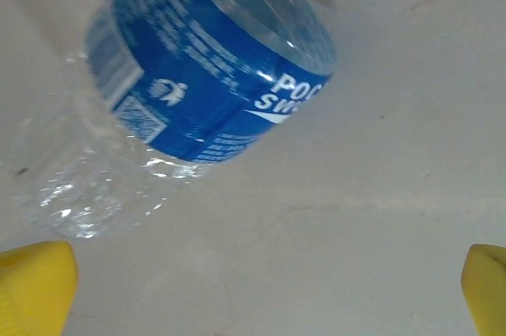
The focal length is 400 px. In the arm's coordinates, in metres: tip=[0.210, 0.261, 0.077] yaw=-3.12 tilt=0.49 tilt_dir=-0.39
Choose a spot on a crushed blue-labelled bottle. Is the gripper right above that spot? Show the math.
Crushed blue-labelled bottle: pixel (206, 73)
Where the gripper would land: (342, 173)
Offset right in the picture ~ -0.020 m
Offset up in the picture ~ 0.043 m
Picture right, in the arm's axes = (cos(yaw), sin(yaw)) = (cos(-3.12), sin(-3.12)) = (-1.000, -0.022)
Picture up, in the arm's axes = (-sin(yaw), cos(yaw)) = (0.022, -1.000)
Move = offset right * picture right + offset up * picture up = -0.020 * (-1.000, -0.022) + 0.043 * (0.022, -1.000) = (0.021, -0.043) m
Goal = tip + move = (0.210, 0.261) + (0.021, -0.043) = (0.231, 0.218) m
Distance to move = sqrt(0.021**2 + (-0.043)**2) = 0.048 m
Lined up (within 0.02 m)? 0.048 >= 0.02, so no
